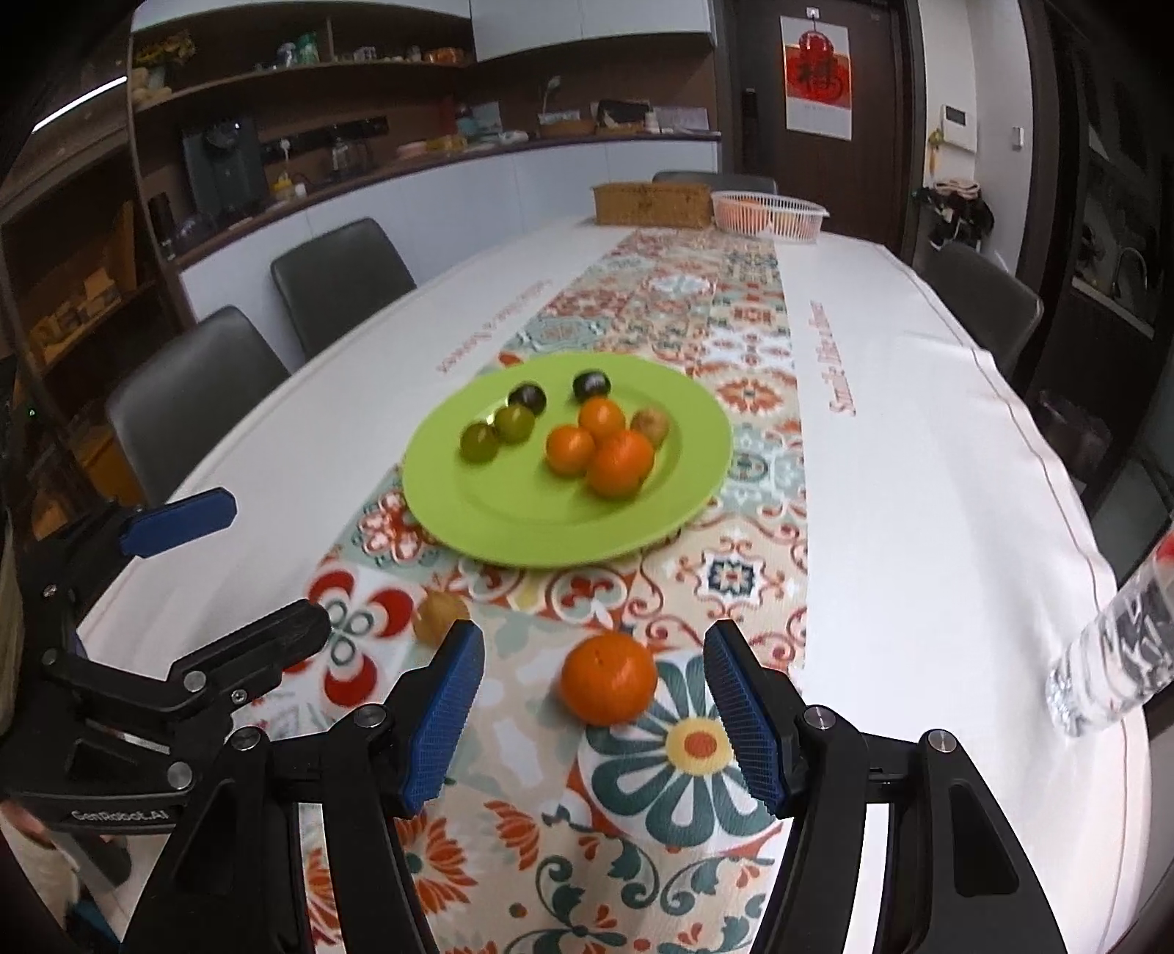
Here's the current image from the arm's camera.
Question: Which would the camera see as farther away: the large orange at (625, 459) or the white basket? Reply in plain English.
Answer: The white basket, it's more distant.

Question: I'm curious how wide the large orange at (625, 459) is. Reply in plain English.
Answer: Maybe 3.1 centimetres.

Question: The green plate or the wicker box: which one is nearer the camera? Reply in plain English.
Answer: Should be the green plate.

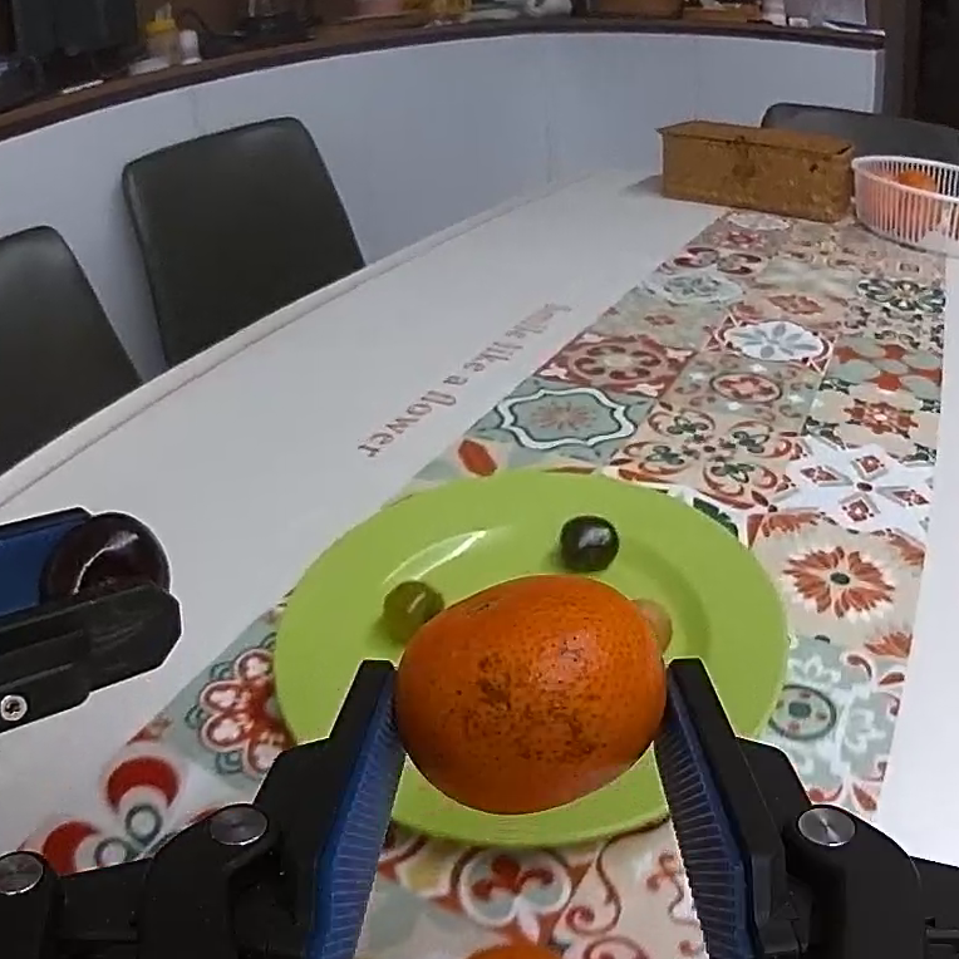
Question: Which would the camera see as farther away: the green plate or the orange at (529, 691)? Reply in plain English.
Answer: The green plate, it's more distant.

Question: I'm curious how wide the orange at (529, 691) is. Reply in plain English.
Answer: Maybe 4.0 centimetres.

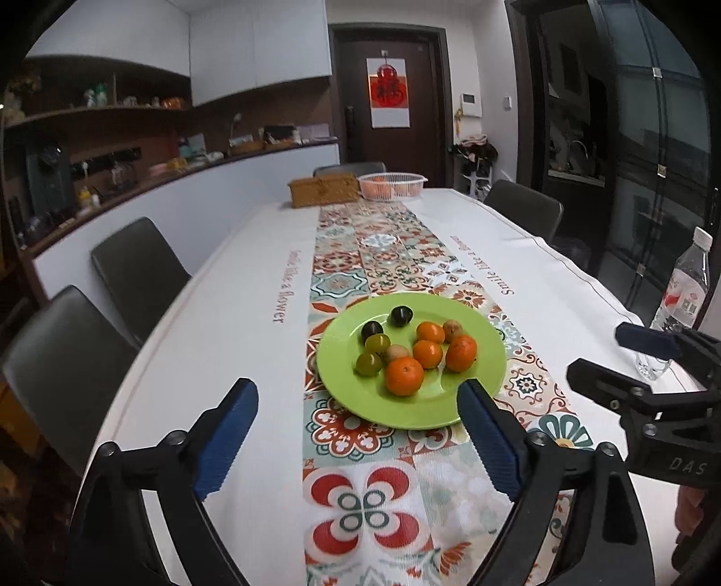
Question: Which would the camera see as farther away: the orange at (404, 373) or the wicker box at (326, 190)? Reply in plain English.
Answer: The wicker box, it's more distant.

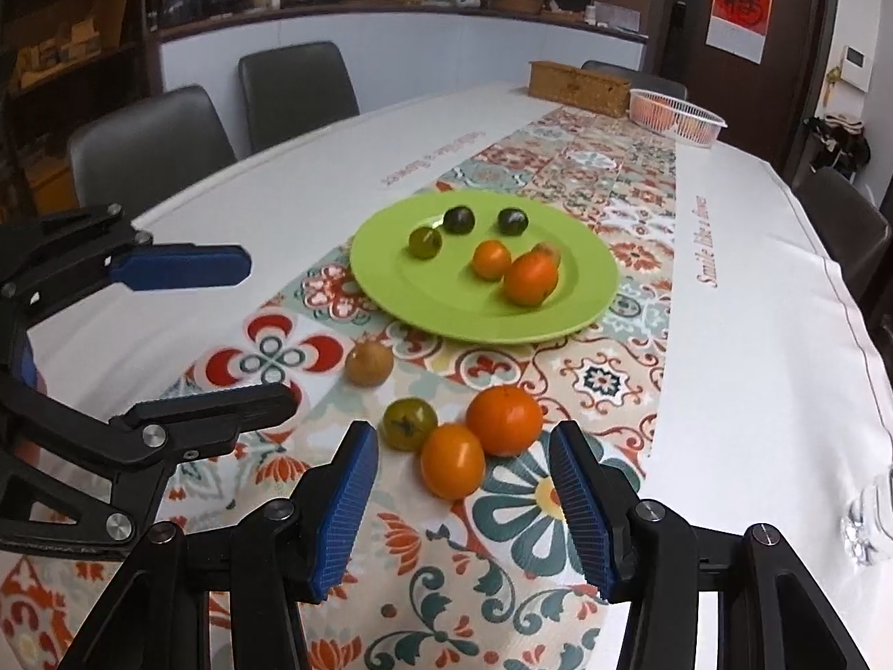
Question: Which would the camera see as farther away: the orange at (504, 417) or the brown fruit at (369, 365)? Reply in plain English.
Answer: The brown fruit, it's more distant.

